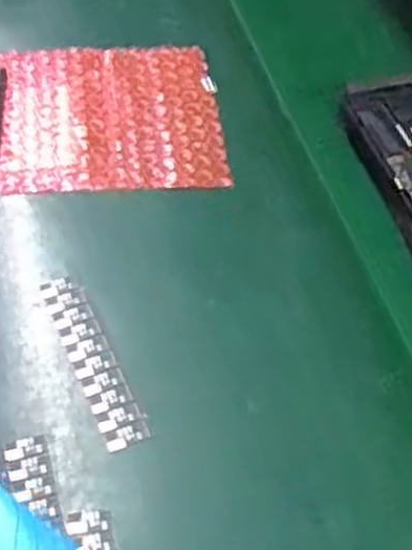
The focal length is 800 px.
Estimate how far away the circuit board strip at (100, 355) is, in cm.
39.4
